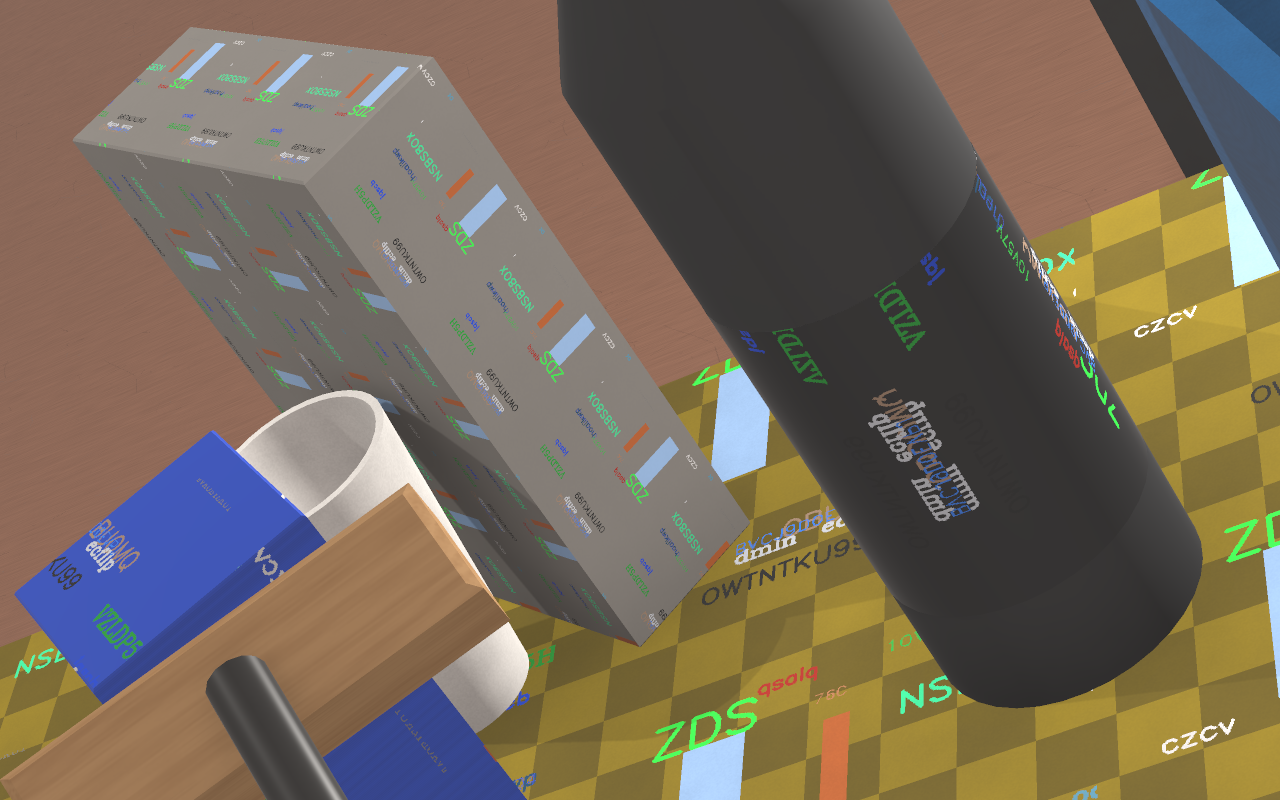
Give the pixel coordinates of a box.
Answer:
(419,310)

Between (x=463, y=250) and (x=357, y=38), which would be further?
(x=357, y=38)

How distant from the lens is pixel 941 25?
306.2cm

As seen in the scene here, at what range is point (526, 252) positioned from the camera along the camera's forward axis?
3.426 ft

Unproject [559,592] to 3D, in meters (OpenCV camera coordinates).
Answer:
(-0.027, 0.065, 1.111)

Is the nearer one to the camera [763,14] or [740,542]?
[763,14]

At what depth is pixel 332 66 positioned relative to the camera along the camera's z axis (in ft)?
3.423

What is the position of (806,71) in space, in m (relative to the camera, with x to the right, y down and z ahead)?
(0.043, -0.085, 0.854)

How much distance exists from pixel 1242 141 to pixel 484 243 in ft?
0.837

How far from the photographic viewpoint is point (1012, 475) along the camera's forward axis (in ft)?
3.031

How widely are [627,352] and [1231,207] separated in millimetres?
213

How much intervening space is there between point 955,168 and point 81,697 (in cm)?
50.3

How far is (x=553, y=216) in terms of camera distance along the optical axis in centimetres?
317.1

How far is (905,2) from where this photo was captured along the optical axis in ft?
10.268

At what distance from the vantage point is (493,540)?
1118 millimetres

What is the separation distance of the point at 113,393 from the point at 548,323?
7.783 ft

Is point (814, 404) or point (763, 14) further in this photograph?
point (814, 404)

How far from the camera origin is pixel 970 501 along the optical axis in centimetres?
92.6
